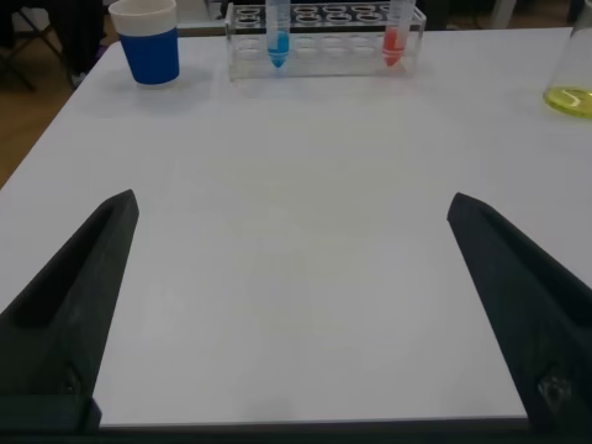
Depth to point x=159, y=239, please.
0.303 metres

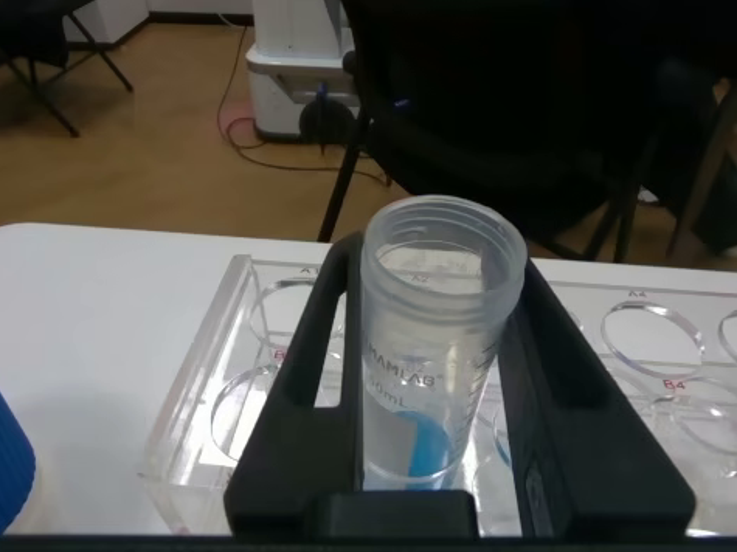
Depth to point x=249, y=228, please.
1.477 metres

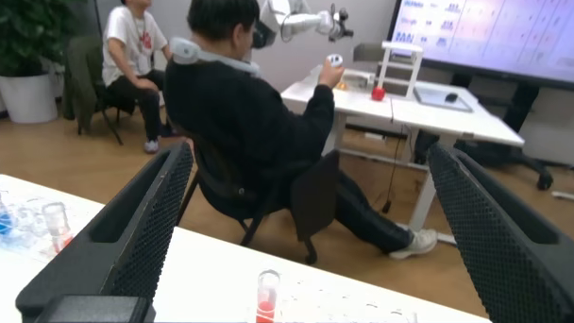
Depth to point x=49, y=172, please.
2.068 metres

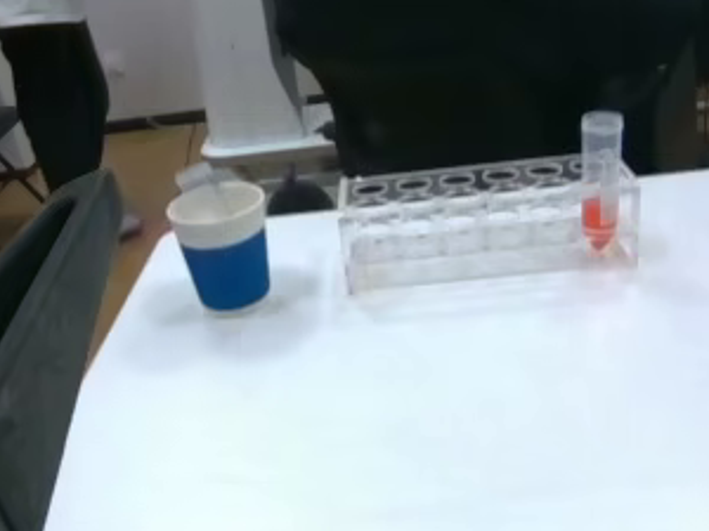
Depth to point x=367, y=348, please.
0.564 metres

